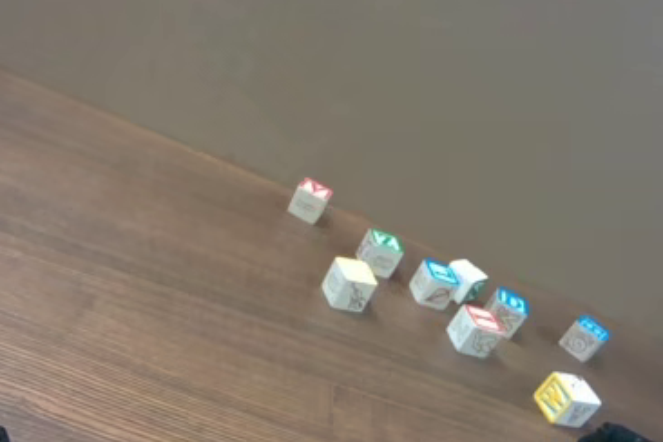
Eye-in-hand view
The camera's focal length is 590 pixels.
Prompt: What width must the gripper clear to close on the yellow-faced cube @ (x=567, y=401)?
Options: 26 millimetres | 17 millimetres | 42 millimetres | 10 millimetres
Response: 42 millimetres

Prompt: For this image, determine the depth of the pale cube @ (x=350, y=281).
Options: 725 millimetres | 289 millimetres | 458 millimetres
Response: 458 millimetres

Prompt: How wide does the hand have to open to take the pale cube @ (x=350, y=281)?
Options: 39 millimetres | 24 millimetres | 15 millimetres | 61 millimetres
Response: 39 millimetres

